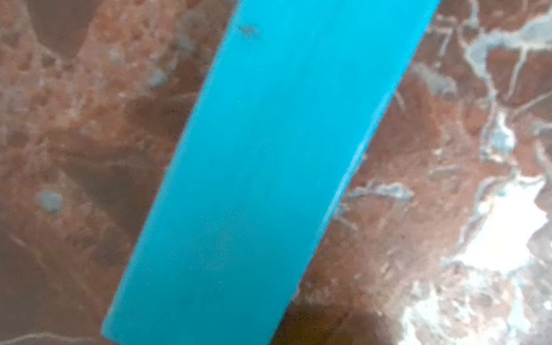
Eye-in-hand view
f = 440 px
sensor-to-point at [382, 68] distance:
0.074 meters
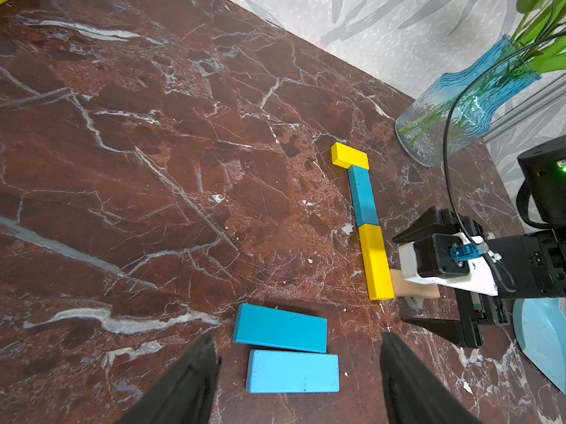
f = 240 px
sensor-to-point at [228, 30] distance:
0.380 meters
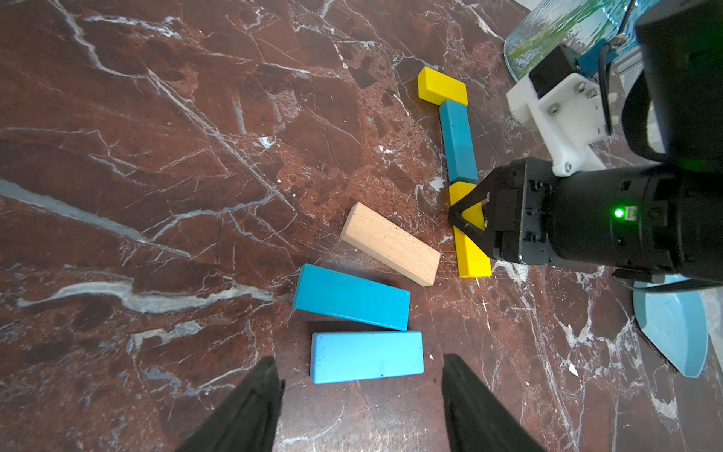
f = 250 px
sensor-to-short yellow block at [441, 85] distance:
0.289 meters
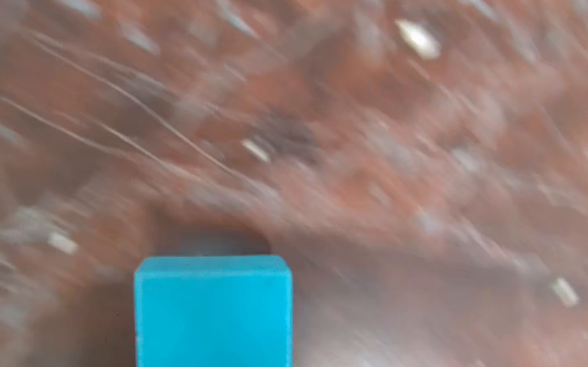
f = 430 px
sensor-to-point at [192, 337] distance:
0.076 meters
